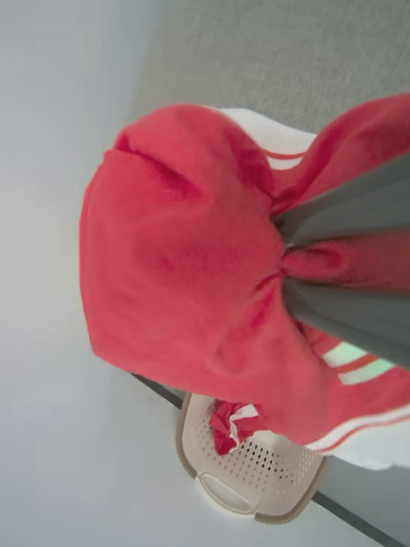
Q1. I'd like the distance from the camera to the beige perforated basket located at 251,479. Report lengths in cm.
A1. About 53.3 centimetres.

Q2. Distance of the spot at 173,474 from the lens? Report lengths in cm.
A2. About 50.7 centimetres.

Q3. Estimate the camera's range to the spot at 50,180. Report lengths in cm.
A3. About 33.3 centimetres.

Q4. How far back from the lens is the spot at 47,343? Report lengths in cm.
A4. About 47.4 centimetres.

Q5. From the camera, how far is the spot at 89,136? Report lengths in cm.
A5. About 34.8 centimetres.

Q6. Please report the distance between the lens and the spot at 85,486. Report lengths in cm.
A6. About 41.7 centimetres.

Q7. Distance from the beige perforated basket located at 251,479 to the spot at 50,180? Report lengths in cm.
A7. About 60.6 centimetres.

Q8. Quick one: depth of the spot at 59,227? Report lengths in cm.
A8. About 37.8 centimetres.

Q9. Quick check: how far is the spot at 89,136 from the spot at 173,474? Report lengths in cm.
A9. About 56.7 centimetres.

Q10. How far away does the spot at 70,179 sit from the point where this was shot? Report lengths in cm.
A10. About 35.5 centimetres.

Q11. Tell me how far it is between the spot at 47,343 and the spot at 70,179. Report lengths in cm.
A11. About 28.7 centimetres.

